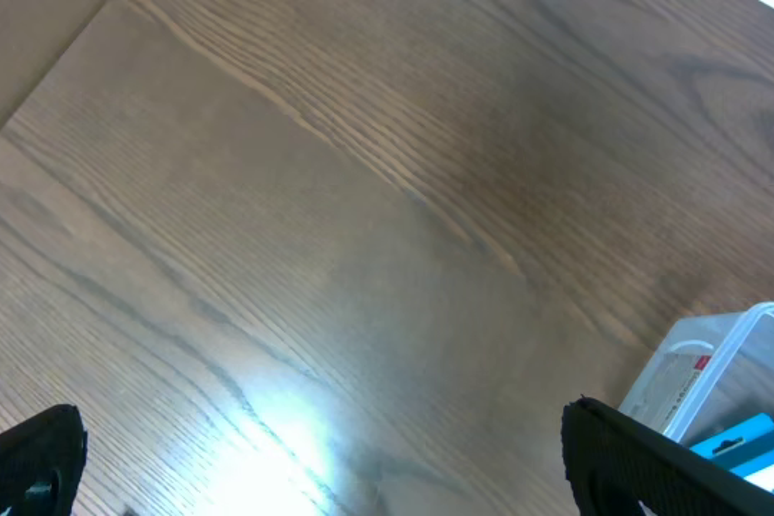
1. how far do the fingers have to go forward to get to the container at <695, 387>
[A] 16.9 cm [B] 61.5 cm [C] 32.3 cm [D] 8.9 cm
[A]
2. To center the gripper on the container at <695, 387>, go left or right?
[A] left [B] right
[B]
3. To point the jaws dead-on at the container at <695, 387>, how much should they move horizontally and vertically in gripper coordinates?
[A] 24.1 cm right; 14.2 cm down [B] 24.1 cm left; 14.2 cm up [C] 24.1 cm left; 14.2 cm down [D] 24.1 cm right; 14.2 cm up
[A]
